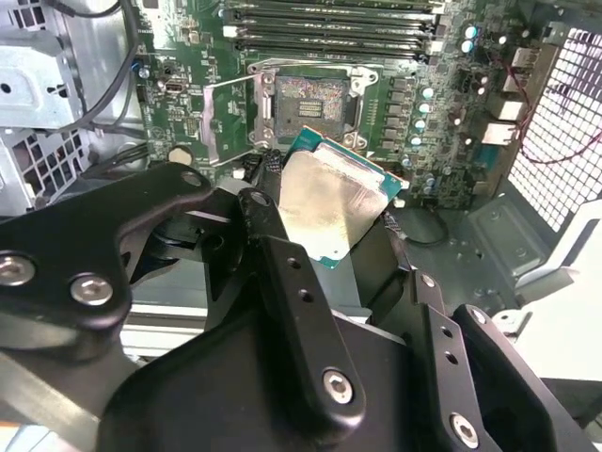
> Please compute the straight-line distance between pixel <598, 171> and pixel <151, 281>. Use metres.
0.285 metres
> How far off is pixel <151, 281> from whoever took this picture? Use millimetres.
258 millimetres
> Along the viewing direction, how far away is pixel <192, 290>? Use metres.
0.253 metres
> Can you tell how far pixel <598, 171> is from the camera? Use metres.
0.210 metres
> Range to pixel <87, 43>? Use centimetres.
29.7 centimetres
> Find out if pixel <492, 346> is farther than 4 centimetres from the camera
yes
